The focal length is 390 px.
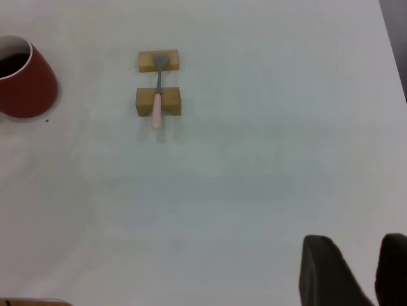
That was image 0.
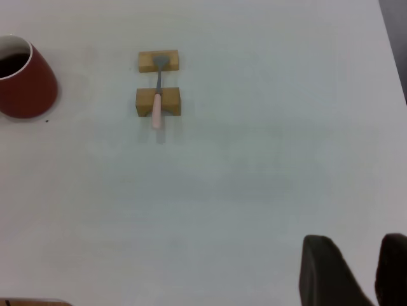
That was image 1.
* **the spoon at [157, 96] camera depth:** 21.1 in
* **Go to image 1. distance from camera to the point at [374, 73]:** 23.5 in
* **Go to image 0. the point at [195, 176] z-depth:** 20.3 in
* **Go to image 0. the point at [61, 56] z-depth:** 24.2 in
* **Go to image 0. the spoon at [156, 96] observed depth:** 21.1 in
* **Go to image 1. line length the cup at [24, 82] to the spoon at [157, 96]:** 6.7 in
